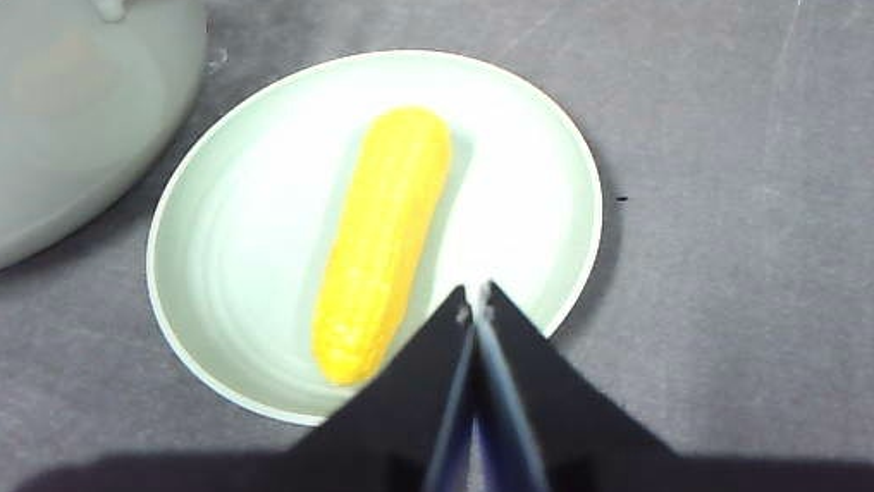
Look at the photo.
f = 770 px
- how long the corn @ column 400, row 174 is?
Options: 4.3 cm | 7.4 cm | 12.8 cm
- 12.8 cm
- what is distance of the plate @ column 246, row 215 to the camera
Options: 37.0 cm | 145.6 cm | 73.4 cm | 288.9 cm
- 37.0 cm
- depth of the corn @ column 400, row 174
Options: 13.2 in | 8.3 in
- 13.2 in
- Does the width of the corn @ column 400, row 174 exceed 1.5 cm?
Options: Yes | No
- Yes
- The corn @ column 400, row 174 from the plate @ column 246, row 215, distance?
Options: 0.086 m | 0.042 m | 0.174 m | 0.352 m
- 0.086 m
